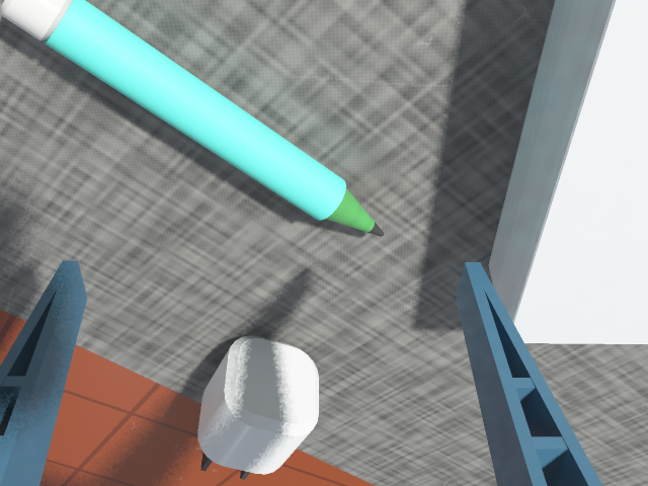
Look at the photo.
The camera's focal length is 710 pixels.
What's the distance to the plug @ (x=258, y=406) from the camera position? 0.186 m
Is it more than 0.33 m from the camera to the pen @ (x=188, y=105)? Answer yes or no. no
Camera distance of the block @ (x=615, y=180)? 0.130 m
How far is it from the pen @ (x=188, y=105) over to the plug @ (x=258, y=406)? 0.086 m
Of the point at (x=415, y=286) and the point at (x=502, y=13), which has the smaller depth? the point at (x=502, y=13)
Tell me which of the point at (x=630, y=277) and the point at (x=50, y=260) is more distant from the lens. the point at (x=50, y=260)
